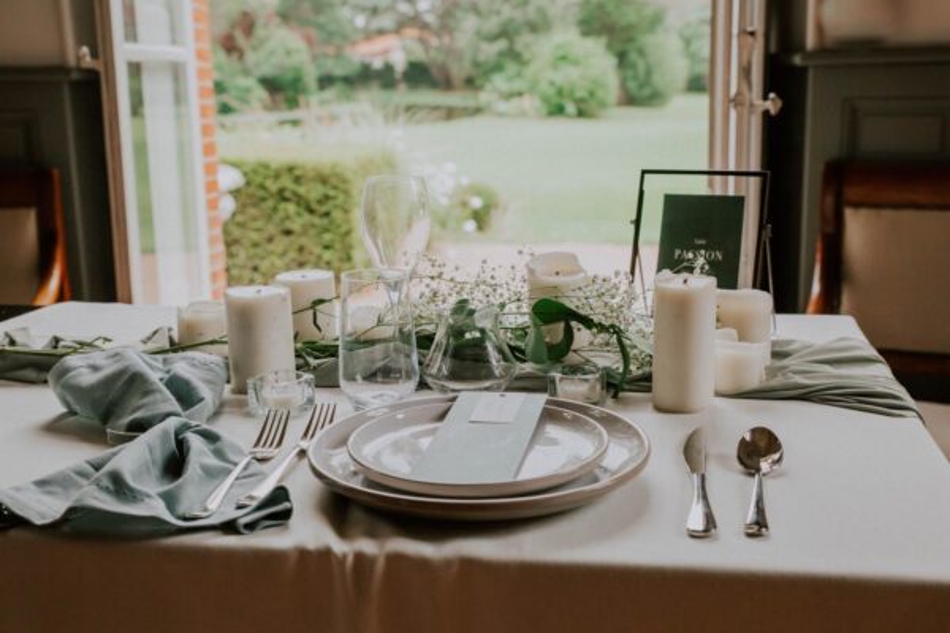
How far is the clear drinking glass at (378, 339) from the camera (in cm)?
126.7
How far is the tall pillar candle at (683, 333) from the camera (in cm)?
123.6
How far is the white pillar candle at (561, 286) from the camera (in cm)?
141.5
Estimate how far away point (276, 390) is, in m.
1.29
